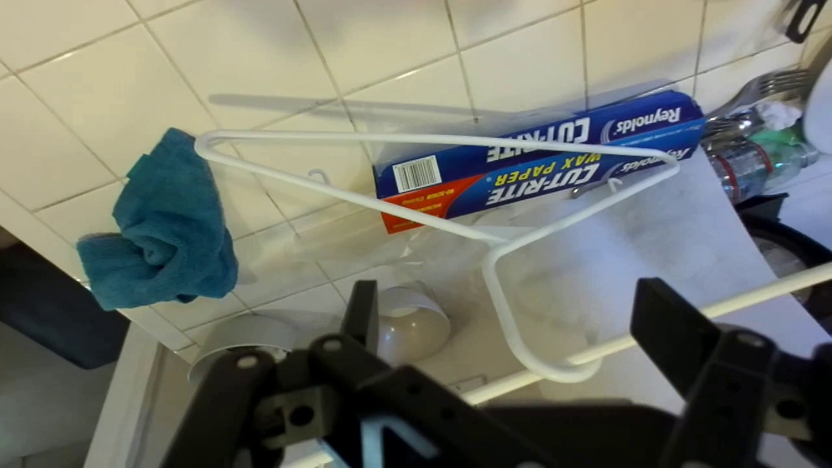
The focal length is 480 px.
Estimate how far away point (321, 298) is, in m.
0.614
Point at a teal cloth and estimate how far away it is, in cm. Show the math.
Pixel: (163, 241)
Edges: (76, 248), (221, 205)
Apparent span = √((221 - 76)² + (248 - 205)²) = 151 px
Actual span ≈ 15.5 cm
Depth = focal length · actual span / apparent span = 480 · 15.5 / 151 = 49.3 cm
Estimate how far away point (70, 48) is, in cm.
36.8
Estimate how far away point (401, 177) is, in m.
0.443
